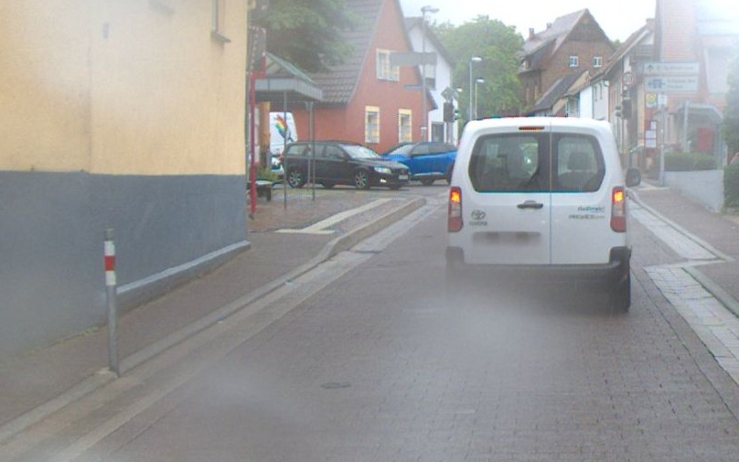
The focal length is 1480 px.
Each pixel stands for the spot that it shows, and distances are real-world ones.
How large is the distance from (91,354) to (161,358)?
843 mm

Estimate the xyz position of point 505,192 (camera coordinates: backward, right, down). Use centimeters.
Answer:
(-1343, 123, -33)

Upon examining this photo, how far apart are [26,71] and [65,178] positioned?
1177 millimetres

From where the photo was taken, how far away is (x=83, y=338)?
40.7 feet

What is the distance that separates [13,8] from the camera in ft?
41.9

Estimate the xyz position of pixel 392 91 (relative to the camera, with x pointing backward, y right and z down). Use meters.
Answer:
(-62.17, 0.98, -5.58)

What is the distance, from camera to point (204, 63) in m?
17.6

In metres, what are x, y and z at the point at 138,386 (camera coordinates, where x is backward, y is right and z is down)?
(-10.60, -1.58, 1.02)

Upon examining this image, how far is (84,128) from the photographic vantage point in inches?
503

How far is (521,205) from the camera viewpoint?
1346cm

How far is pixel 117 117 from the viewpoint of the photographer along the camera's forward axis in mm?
13476

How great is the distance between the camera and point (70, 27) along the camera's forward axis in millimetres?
12737

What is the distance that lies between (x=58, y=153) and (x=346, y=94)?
151 ft

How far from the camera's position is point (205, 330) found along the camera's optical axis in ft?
43.5

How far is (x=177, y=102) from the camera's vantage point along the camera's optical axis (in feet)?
52.7
